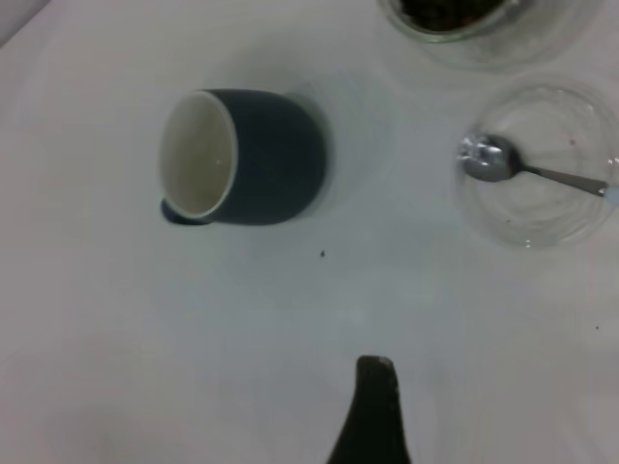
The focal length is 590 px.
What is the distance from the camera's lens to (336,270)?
413 mm

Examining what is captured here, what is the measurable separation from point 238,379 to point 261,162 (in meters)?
0.206

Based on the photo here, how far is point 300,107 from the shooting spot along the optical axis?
16.20 inches

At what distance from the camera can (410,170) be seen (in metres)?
0.372

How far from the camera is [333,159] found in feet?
1.349

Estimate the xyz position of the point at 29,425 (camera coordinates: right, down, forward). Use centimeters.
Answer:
(-34.0, 23.4, 73.5)

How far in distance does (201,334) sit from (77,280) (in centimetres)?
20.7

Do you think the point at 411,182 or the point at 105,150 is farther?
the point at 105,150

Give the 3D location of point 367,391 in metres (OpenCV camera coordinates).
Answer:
(0.011, 0.028, 0.107)

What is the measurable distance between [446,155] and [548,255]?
0.084m

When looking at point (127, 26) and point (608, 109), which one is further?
point (127, 26)

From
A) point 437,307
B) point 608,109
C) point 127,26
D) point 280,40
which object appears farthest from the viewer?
point 127,26

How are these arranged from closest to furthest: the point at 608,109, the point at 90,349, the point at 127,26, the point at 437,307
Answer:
the point at 608,109
the point at 437,307
the point at 127,26
the point at 90,349

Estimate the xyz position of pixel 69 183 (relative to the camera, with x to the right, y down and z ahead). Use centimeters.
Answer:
(-25.5, -5.9, 64.2)

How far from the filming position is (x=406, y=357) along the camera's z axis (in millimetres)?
379

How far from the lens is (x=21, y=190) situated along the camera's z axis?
71.5cm

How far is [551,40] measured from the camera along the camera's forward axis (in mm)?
316

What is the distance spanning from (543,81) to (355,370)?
21.6cm

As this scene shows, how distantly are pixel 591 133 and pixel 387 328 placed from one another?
0.168 metres

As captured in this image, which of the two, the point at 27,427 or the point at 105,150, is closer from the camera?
the point at 105,150

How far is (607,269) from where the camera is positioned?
0.987ft

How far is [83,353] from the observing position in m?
0.641

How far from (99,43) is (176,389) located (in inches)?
13.73
